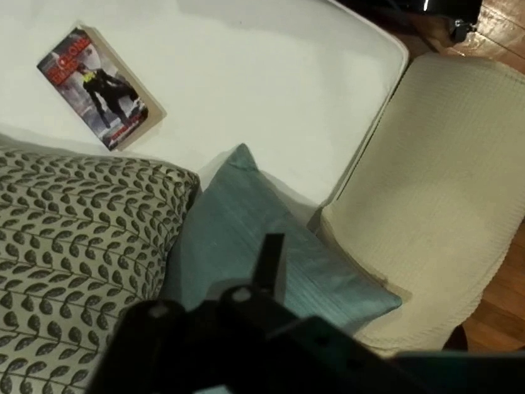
Question: Which item needs a wide doorway for the arm to carry it through, the book at (87, 74) or the armrest at (423, 214)? Format: JSON
Answer: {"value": "the armrest"}

Question: To bring the book at (87, 74) toward the armrest at (423, 214), should the gripper drag it leftward in the image? Format: JSON
Answer: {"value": "no"}

Question: Ranked by vertical place in the image, with rank 1 nearest the top edge, which of the book at (87, 74) or the armrest at (423, 214) has the higher-numbered rank? Format: JSON
Answer: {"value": "the armrest"}

Question: If the length of the book at (87, 74) is found by multiplying the length of the armrest at (423, 214) by some factor, would a factor bigger than 1 be wrong? Format: JSON
Answer: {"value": "yes"}

Question: Should a gripper that must stay clear of the armrest at (423, 214) avoid moving left from the book at (87, 74), as seen by the camera? Format: JSON
Answer: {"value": "no"}

